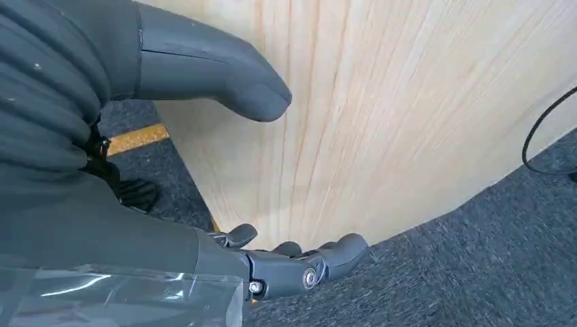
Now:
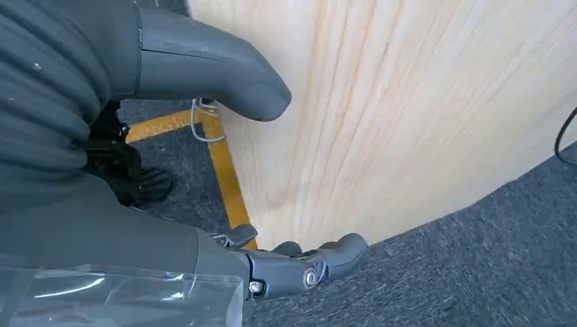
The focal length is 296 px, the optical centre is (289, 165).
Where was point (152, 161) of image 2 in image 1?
[137, 173]
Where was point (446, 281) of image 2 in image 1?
[431, 285]
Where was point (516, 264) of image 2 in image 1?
[499, 267]
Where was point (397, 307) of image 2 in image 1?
[384, 313]
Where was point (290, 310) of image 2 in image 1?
[277, 319]
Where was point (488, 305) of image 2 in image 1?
[472, 308]
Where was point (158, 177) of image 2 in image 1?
[143, 188]
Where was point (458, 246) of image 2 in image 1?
[443, 250]
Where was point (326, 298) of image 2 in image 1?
[312, 306]
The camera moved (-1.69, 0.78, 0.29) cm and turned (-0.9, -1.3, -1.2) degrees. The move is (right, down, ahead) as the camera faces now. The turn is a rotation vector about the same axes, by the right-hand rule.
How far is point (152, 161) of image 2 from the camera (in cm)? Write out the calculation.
In image 1: (137, 173)
Lens distortion: small
With the camera's turn undone = (137, 173) rotated by (0.9, 1.3, 1.2) degrees = (145, 165)
Disparity in x = 145 - 152 = -7 px, too small to triangulate
Depth ≈ 65.7 cm
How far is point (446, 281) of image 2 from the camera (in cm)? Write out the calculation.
In image 1: (431, 285)
Lens distortion: small
With the camera's turn undone = (431, 285) rotated by (0.9, 1.3, 1.2) degrees = (436, 284)
Disparity in x = 436 - 446 = -10 px
Pixels from centre = 436 - 289 = 147 px
Depth = (focal length · move right - pixels from centre · move ahead) / disparity = (296 · (-1.69) - 147 · 0.29) / (-10) = (-500.24 - 42.63) / (-10) = -542.87 / (-10) = 54.3 cm
